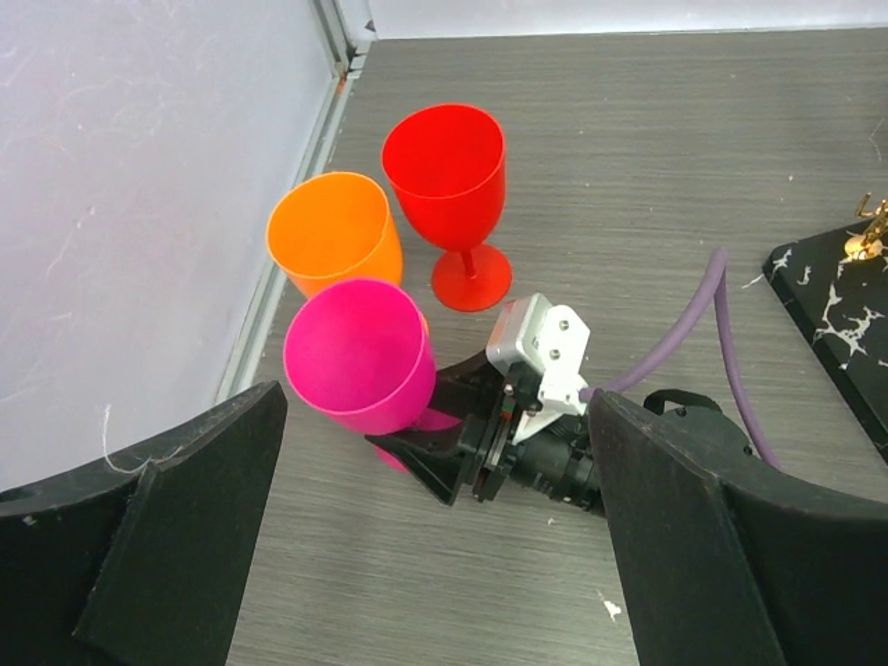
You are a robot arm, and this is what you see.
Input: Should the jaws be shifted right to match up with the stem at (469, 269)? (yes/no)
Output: yes
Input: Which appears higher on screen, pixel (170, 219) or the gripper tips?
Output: pixel (170, 219)
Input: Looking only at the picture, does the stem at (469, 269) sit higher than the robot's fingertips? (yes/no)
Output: yes
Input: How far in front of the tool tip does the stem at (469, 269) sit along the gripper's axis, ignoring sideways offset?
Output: 277mm
